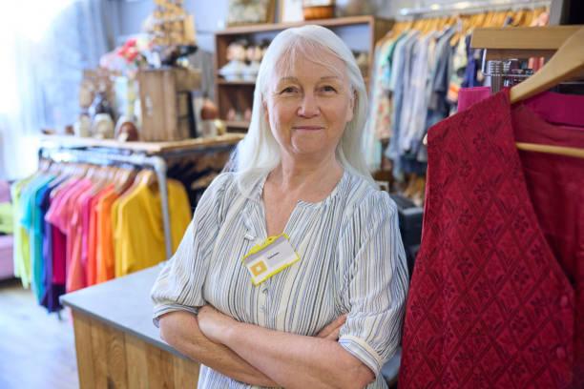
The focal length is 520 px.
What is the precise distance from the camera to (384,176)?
404 cm

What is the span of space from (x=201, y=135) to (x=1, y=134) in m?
2.97

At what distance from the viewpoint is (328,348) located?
1009 mm

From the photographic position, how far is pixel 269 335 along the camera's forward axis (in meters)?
1.06

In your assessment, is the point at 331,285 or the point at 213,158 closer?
the point at 331,285

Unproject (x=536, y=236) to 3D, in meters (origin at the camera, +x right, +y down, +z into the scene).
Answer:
(0.38, 0.07, 0.81)

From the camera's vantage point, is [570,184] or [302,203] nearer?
[570,184]

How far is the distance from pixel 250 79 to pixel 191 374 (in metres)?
3.50

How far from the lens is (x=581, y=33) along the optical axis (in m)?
0.74

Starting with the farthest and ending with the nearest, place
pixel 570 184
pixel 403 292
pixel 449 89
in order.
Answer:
1. pixel 449 89
2. pixel 403 292
3. pixel 570 184

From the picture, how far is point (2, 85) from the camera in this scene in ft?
16.6

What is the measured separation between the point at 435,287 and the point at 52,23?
5.52 metres

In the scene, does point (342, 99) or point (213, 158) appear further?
point (213, 158)

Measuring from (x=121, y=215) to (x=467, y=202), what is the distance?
7.23 feet

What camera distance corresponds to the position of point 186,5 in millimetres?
5637

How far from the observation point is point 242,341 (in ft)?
3.53

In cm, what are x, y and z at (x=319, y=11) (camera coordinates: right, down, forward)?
(21, -142, 404)

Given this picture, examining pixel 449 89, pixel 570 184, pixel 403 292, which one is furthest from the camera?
pixel 449 89

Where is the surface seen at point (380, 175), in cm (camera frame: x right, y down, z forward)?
(68, -14, 401)

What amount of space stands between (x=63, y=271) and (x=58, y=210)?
17.6 inches

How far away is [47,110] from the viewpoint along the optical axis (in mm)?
5348

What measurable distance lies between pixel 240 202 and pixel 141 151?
1981 millimetres

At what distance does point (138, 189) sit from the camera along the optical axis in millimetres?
2803
